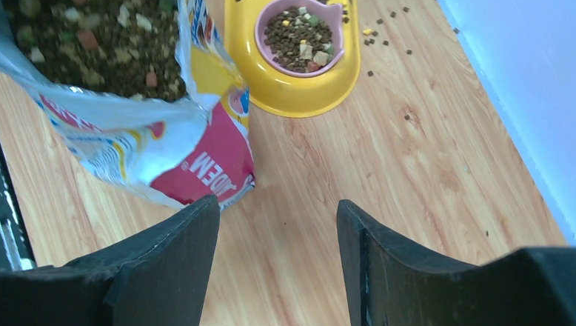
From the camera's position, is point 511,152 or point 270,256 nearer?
point 270,256

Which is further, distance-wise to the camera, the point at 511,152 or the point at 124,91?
the point at 511,152

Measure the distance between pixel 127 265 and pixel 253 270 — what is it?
1.199 feet

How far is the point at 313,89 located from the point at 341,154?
104 millimetres

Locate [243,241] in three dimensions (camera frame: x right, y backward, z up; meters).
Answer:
(-0.060, -0.424, -0.106)

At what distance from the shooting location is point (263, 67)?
438 millimetres

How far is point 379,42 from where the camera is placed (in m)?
0.53

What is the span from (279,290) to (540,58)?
0.51m

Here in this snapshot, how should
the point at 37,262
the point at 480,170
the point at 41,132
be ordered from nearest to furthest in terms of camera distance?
the point at 37,262 < the point at 41,132 < the point at 480,170

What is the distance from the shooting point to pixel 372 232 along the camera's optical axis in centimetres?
10.0

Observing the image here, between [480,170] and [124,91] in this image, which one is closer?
[124,91]

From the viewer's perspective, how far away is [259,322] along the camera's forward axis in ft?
1.33

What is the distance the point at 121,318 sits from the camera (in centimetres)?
6.4

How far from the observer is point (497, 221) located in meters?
0.49

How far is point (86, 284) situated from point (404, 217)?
0.47 meters

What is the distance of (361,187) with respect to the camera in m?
0.47

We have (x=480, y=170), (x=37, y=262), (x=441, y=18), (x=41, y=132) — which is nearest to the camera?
(x=37, y=262)

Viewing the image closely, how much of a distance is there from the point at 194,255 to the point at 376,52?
495 millimetres

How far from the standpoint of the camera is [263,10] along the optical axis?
0.45 meters

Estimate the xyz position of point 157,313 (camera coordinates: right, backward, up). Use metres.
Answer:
(-0.034, -0.081, -0.039)

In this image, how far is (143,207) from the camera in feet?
1.36

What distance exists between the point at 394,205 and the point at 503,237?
0.18 metres

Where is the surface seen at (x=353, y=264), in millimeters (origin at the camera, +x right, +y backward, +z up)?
(23, -110, -35)
